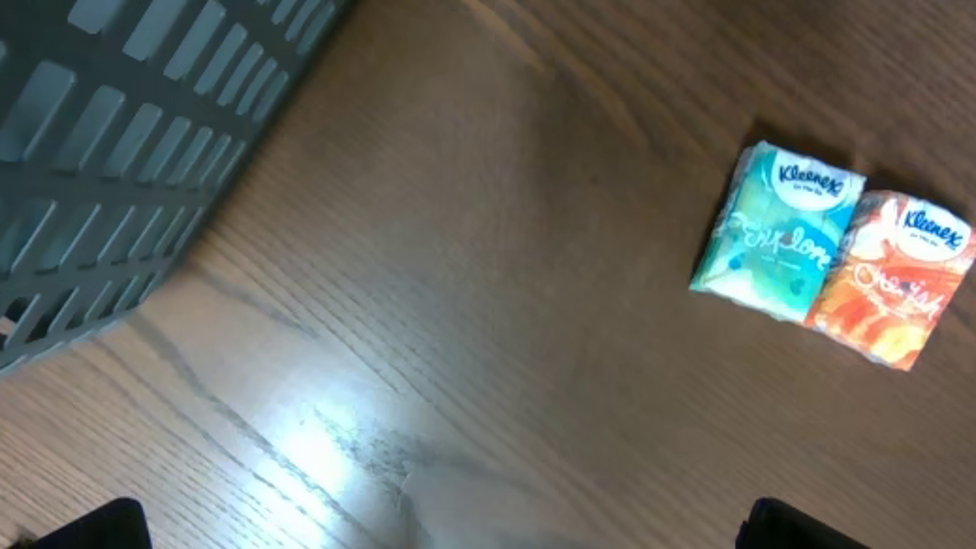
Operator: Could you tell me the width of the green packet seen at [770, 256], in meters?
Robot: 0.055
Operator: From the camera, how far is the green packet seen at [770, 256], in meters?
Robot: 0.284
